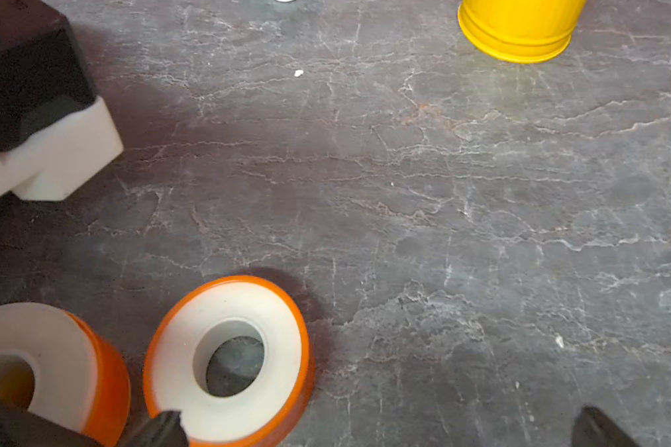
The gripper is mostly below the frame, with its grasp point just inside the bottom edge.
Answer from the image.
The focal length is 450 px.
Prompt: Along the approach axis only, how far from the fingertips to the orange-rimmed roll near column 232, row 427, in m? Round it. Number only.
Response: 0.06

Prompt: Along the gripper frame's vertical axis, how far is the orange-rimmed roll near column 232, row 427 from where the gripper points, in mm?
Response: down: 75

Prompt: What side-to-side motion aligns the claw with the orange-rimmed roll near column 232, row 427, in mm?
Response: left: 58

